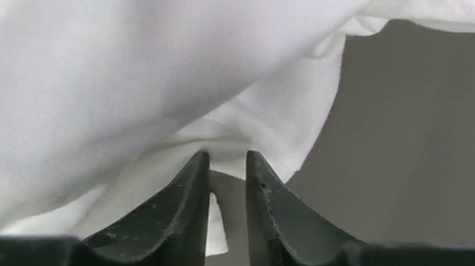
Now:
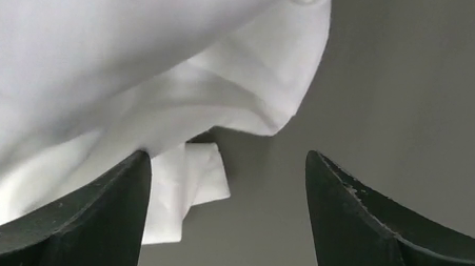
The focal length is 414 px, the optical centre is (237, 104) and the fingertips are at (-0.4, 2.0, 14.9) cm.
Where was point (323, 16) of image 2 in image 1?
[333, 70]
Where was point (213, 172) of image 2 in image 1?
[213, 225]
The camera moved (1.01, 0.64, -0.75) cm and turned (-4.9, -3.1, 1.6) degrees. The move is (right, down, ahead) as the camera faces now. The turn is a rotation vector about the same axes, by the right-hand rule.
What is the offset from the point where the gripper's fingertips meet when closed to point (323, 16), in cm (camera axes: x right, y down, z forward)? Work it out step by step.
Same point in image 1: (333, 70)
Lens distortion: small
Without the rotation = (333, 70) rotated by (4.9, 3.1, -1.6) degrees = (357, 30)
Shift in x = 357 - 323 = 34 px
Pixels from centre = 357 - 237 = 120 px
Depth = (focal length * move right - pixels from centre * move ahead) / shift = (414 * 1.01 - 120 * (-0.75)) / 34 = (418.14 - (-90)) / 34 = 508.14 / 34 = 14.9 cm
Right of the camera = (x - centre x) * depth / focal length = (323 - 237) * 14.9 / 414 = 3.1 cm
Down from the camera = (y - centre y) * depth / focal length = (16 - 104) * 14.9 / 414 = -3.2 cm
Offset = (right, down, depth) - fingertips = (3.1, -3.2, 14.9) - (-0.4, 2.0, 14.9) = (3.5, -5.2, 0.0) cm
Would closing now pinch that exact spot? no
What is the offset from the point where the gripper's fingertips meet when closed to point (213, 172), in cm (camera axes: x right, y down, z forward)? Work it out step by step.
Same point in image 1: (213, 225)
Lens distortion: small
Without the rotation = (213, 225) rotated by (4.9, 3.1, -1.6) degrees = (239, 188)
Shift in x = 239 - 213 = 26 px
Pixels from centre = 239 - 237 = 2 px
Depth = (focal length * move right - pixels from centre * move ahead) / shift = (414 * 1.01 - 2 * (-0.75)) / 26 = (418.14 - (-1.5)) / 26 = 419.64 / 26 = 16.1 cm
Right of the camera = (x - centre x) * depth / focal length = (213 - 237) * 16.1 / 414 = -0.9 cm
Down from the camera = (y - centre y) * depth / focal length = (172 - 104) * 16.1 / 414 = 2.6 cm
Offset = (right, down, depth) - fingertips = (-0.9, 2.6, 16.1) - (-0.4, 2.0, 14.9) = (-0.5, 0.6, 1.2) cm
Would closing now pinch that exact spot? maybe
